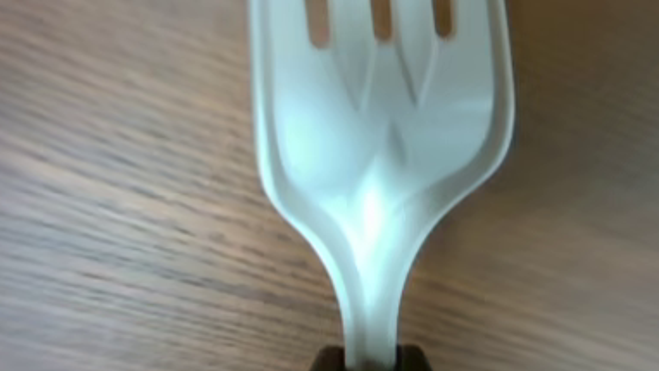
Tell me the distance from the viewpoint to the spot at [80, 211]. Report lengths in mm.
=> 123 mm
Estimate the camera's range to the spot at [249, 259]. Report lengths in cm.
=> 12.6 cm
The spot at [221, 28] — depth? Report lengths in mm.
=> 105 mm
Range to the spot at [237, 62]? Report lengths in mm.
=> 108 mm
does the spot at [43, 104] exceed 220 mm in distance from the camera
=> no
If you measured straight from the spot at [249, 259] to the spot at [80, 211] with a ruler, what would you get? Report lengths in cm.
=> 3.7 cm
